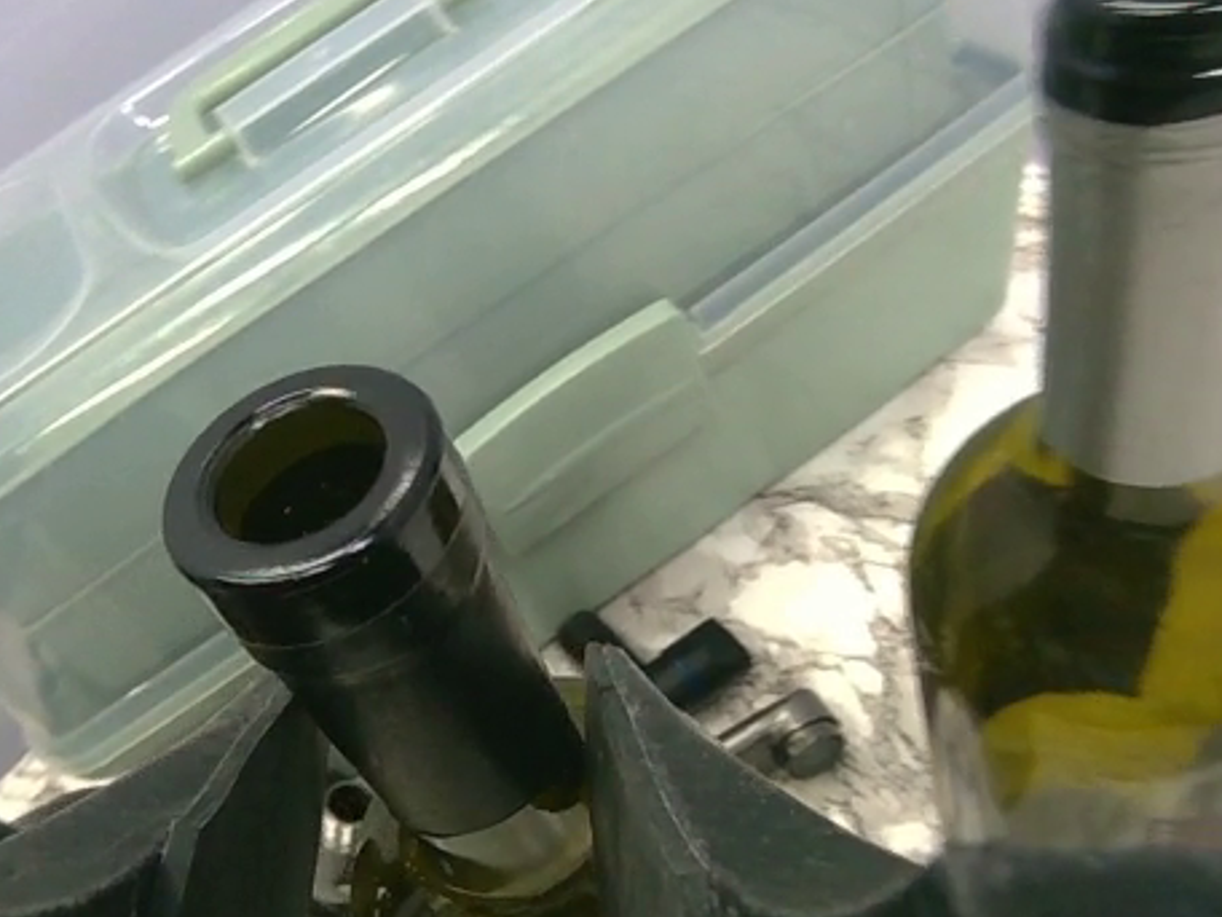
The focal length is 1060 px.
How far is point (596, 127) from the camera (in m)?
0.305
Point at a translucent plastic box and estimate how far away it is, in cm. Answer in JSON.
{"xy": [631, 167], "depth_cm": 31.6}
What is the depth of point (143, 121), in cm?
37.7
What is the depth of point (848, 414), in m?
0.436
